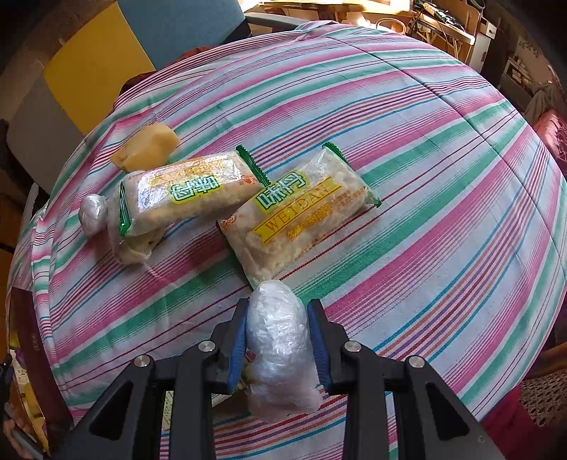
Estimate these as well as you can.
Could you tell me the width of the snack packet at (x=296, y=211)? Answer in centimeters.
Roughly 4.7 cm

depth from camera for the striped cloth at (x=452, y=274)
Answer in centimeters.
Roughly 11.5 cm

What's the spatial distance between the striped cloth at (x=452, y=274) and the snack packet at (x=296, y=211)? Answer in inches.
Roughly 4.6 in

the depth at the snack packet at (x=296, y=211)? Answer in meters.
Roughly 0.125 m

